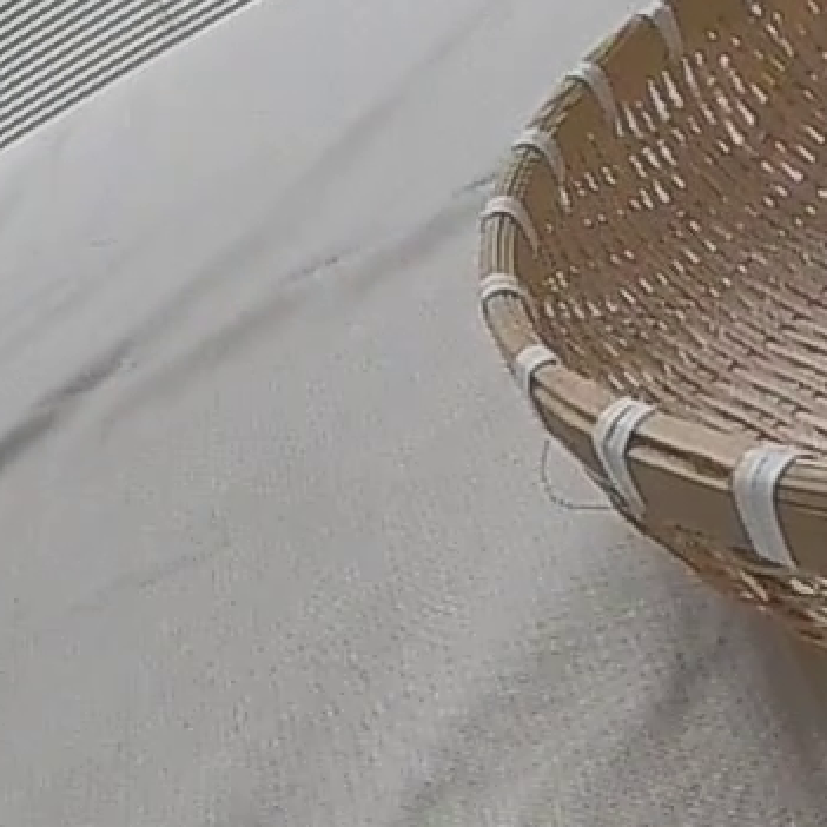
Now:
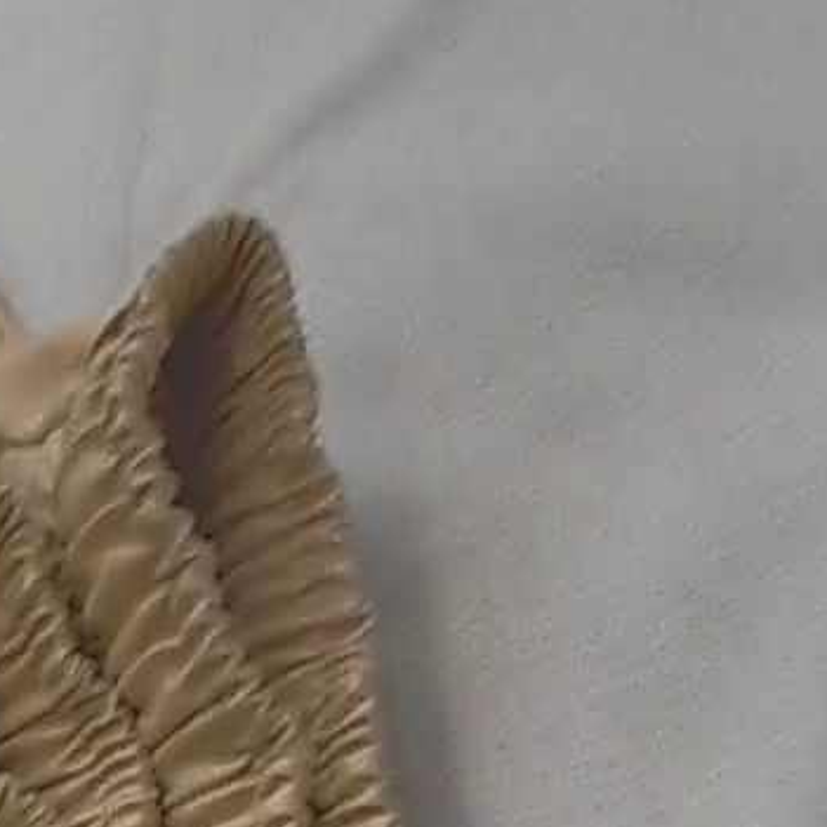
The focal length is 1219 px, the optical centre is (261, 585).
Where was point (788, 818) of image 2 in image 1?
out of view
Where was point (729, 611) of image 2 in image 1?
out of view
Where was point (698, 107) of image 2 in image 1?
out of view
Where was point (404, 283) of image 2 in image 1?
out of view
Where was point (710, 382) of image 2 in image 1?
out of view
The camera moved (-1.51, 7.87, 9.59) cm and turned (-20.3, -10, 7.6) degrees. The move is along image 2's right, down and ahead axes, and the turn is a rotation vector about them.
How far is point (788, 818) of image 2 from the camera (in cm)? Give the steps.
Same point in image 1: out of view, so can't triangulate
Depth by eye ≈ 10.2 cm
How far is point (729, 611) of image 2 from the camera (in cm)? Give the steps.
Same point in image 1: out of view, so can't triangulate
Depth by eye ≈ 11.4 cm
